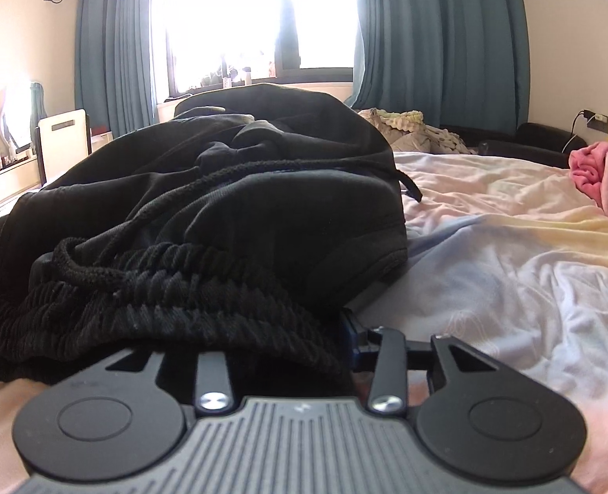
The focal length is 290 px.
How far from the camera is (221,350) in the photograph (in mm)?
81

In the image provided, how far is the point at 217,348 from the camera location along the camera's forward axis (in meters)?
0.081

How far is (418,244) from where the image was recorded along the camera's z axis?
246 millimetres

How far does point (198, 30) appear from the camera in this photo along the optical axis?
58.77 inches

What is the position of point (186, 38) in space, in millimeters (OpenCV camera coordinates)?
(-800, -1438, 1520)

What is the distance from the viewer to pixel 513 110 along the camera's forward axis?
4.518 feet

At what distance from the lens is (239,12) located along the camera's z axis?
56.20 inches

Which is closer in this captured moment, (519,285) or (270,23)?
(519,285)

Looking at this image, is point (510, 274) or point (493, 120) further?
point (493, 120)

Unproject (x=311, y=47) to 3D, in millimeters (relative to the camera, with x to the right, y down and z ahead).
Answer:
(48, -1231, 1508)

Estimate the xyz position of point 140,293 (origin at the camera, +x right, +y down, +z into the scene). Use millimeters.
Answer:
(-55, 16, 87)

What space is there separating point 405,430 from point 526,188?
0.552 meters

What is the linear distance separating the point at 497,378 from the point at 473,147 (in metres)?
1.788

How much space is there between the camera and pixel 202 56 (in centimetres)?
159.6

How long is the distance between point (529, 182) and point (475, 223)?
0.319 metres

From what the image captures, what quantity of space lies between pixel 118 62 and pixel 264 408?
2157 millimetres

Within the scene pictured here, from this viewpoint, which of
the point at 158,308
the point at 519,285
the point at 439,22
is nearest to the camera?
the point at 158,308

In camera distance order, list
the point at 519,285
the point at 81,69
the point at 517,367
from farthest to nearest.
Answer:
1. the point at 81,69
2. the point at 519,285
3. the point at 517,367

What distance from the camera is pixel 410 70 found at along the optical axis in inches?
52.61

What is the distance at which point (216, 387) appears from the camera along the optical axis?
0.200 feet

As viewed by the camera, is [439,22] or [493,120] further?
[493,120]

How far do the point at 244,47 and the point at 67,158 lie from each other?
3.370 feet

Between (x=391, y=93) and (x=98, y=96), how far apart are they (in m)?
1.908
